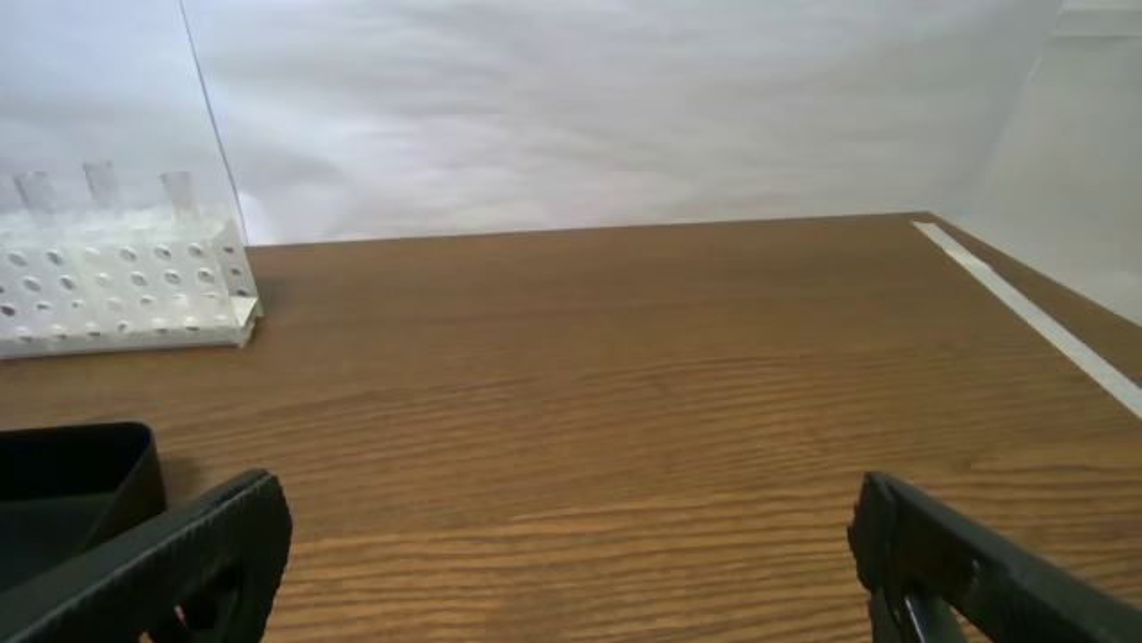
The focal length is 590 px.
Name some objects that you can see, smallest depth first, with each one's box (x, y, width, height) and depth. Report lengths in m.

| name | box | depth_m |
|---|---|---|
| black plastic bin | [0, 423, 166, 170] | 0.310 |
| white perforated rack | [0, 177, 261, 182] | 0.398 |
| clear plastic tube | [161, 171, 37, 49] | 0.512 |
| clear plastic tube | [84, 161, 37, 53] | 0.527 |

